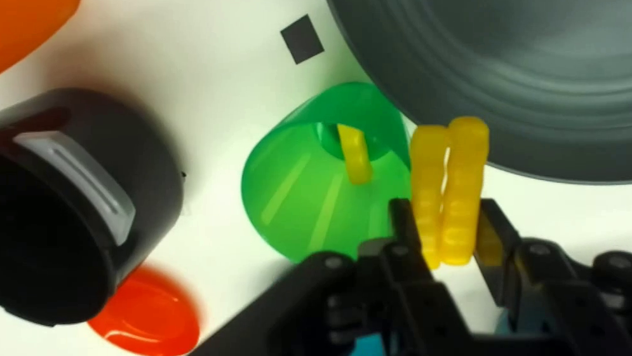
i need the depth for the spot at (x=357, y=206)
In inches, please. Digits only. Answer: 9.8
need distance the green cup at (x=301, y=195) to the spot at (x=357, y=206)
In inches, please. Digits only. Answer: 1.2
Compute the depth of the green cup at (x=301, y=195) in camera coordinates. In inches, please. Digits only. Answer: 9.7
